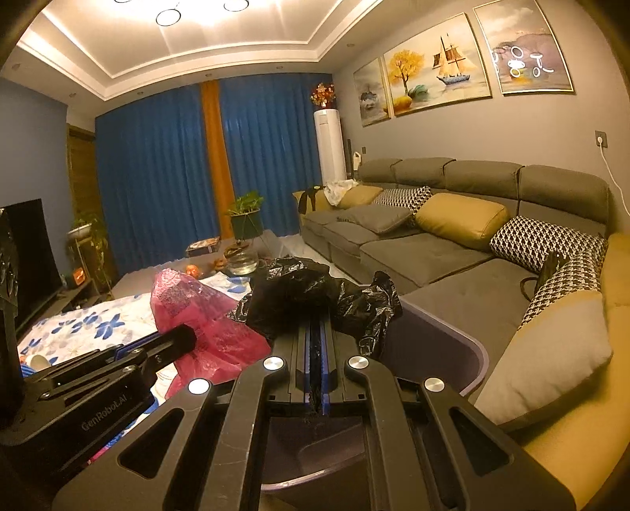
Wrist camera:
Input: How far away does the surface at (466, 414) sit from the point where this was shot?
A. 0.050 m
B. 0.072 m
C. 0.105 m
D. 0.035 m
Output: A
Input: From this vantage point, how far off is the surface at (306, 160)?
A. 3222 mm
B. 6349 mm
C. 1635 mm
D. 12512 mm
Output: A
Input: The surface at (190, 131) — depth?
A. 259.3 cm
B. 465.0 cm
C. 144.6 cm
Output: A
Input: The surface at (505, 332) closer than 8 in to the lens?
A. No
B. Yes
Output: A
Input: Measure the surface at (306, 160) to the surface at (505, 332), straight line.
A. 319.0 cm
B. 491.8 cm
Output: A
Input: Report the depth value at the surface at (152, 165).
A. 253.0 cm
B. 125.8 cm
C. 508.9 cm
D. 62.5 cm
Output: A
